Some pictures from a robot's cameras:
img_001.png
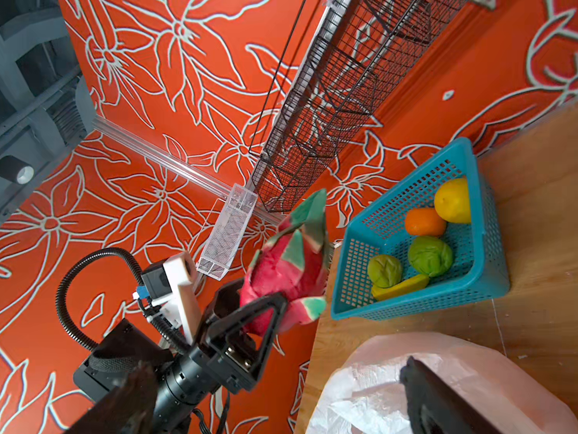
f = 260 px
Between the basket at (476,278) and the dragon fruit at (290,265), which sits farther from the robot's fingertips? The basket.
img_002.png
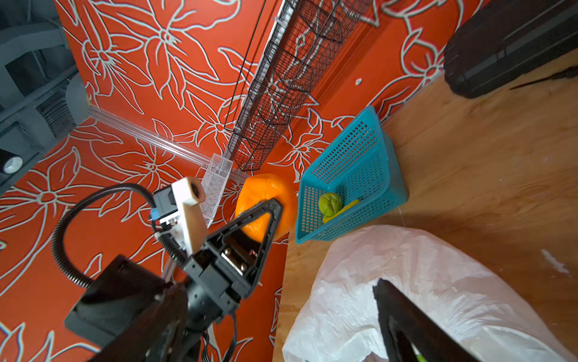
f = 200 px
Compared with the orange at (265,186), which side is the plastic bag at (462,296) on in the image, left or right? Right.
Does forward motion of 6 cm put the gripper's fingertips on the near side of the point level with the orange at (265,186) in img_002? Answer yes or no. Yes.
